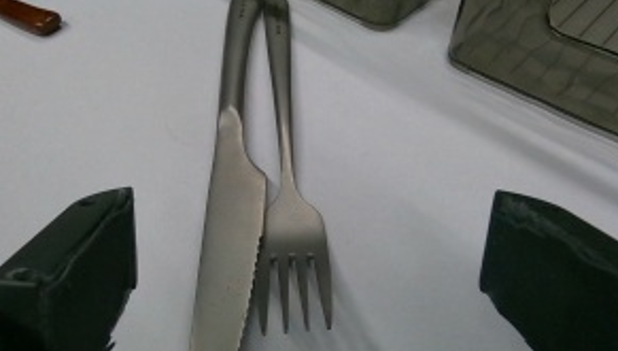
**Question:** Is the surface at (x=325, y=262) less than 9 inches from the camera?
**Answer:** Yes.

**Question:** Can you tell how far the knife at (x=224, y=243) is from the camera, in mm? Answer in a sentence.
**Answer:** The distance between the lens and the knife at (x=224, y=243) is 146 millimetres.

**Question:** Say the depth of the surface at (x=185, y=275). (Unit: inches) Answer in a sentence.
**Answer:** Measured from the camera, the surface at (x=185, y=275) is 5.7 inches away.

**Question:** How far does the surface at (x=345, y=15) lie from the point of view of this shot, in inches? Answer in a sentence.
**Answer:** The range from the camera to the surface at (x=345, y=15) is 9.3 inches.

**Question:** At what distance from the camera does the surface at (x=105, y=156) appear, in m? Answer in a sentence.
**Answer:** The distance between the lens and the surface at (x=105, y=156) is 0.177 metres.

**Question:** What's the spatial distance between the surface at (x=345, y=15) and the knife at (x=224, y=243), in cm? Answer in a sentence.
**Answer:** The straight-line distance between the surface at (x=345, y=15) and the knife at (x=224, y=243) is 14.5 centimetres.

